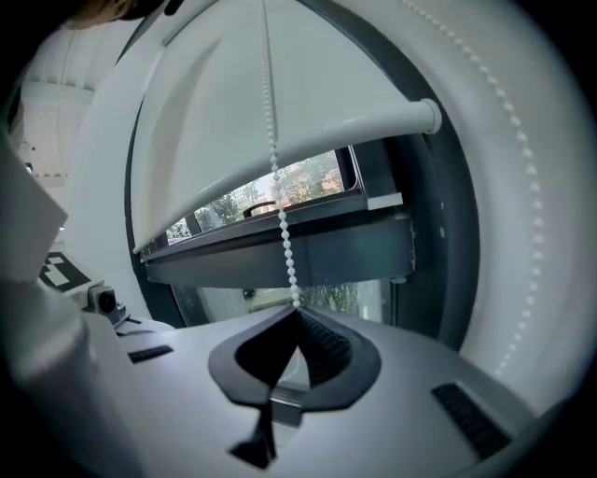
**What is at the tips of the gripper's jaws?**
A white beaded chain

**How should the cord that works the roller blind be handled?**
Pull it gently and steadily straight down, without jerking it sideways.

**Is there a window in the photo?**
Yes, behind the blind

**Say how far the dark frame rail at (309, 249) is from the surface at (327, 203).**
5.6 centimeters.

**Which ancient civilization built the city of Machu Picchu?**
The Inca built Machu Picchu, in the mountains of what is now Peru.

